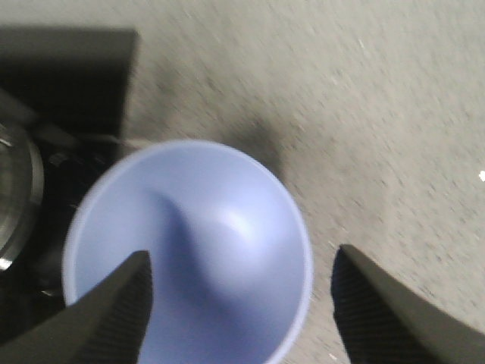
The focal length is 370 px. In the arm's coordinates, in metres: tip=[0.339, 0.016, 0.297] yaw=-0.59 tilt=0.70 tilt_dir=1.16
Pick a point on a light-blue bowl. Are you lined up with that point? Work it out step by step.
Light-blue bowl: at (220, 225)
Going straight down, the gripper lands at: (277, 287)
Gap right in the picture ≈ -0.043 m
Gap up in the picture ≈ 0.047 m
Picture right, in the arm's axes = (cos(yaw), sin(yaw)) = (cos(-0.59), sin(-0.59)) = (0.831, -0.556)
Picture up, in the arm's axes = (-sin(yaw), cos(yaw)) = (0.556, 0.831)
Move = gap right × picture right + gap up × picture up = -0.043 × (0.831, -0.556) + 0.047 × (0.556, 0.831) = (-0.010, 0.063) m
Target = tip + move = (0.339, 0.016) + (-0.010, 0.063) = (0.329, 0.079) m
Length of the move = √((-0.010)² + 0.063²) = 0.064 m
Lined up (within 0.02 m)? 0.064 ≥ 0.02, so no
